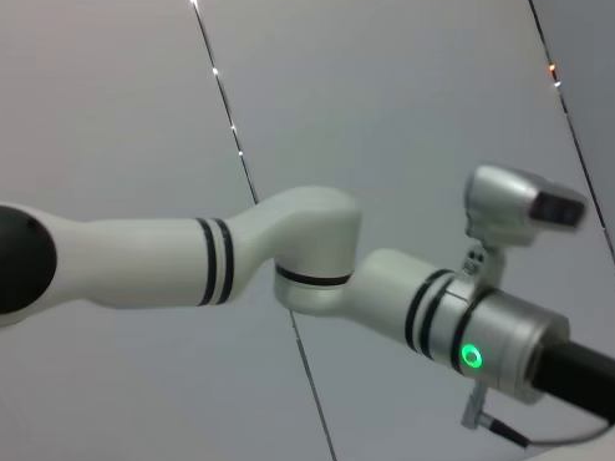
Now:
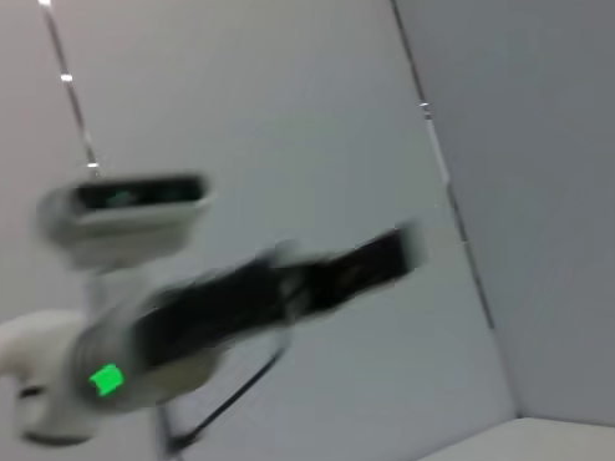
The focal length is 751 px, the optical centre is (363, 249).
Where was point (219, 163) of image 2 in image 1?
[360, 153]
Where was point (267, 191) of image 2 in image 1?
[405, 178]
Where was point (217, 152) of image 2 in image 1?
[357, 142]
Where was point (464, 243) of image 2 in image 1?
[605, 228]
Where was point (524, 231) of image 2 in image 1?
out of view
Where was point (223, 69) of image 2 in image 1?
[363, 61]
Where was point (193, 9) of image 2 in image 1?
[335, 4]
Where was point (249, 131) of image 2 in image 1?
[388, 121]
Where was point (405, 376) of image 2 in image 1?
hidden
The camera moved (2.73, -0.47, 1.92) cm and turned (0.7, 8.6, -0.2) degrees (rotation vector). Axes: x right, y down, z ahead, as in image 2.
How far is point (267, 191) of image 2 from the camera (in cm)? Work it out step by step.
Same point in image 1: (405, 178)
Lens distortion: small
Without the rotation = (405, 178) rotated by (-0.7, -8.6, 0.2) degrees = (292, 187)
Shift in x = 292 − 267 = 25 px
Pixels from centre = 292 − 363 = -71 px
Depth = (focal length × move right − pixels from centre × move ahead) / shift = (751 × 2.73 − (-71) × 1.92) / 25 = (2050.23 − (-136.32)) / 25 = 2186.55 / 25 = 87.5 cm
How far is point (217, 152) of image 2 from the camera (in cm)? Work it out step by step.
Same point in image 1: (357, 142)
Lens distortion: small
Without the rotation = (357, 142) rotated by (-0.7, -8.6, 0.2) degrees = (244, 150)
Shift in x = 244 − 217 = 27 px
Pixels from centre = 244 − 363 = -119 px
Depth = (focal length × move right − pixels from centre × move ahead) / shift = (751 × 2.73 − (-119) × 1.92) / 27 = (2050.23 − (-228.48)) / 27 = 2278.71 / 27 = 84.4 cm
